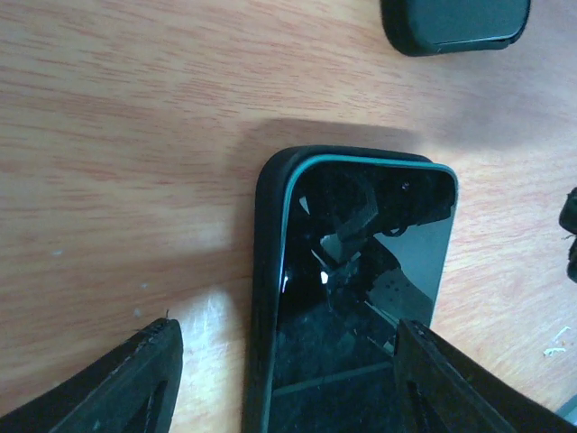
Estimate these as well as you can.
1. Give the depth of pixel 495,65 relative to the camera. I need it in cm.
roughly 15.8 centimeters
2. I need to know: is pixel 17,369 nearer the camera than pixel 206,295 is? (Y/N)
Y
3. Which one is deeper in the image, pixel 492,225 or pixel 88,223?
pixel 492,225
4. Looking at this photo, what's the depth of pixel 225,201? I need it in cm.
roughly 9.9 centimeters
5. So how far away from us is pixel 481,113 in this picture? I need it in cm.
roughly 15.9 centimeters
